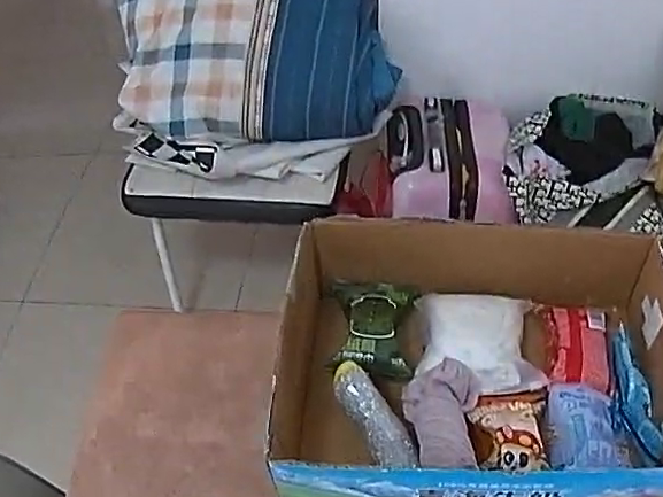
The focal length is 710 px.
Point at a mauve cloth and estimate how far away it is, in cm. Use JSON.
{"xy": [436, 402], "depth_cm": 59.9}
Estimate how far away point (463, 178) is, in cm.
123.0
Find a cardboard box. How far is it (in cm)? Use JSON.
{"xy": [321, 468], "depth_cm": 49.9}
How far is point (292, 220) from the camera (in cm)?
131.4
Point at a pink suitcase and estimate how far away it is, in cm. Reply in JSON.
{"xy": [442, 142], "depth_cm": 128.7}
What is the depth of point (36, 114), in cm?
223.3
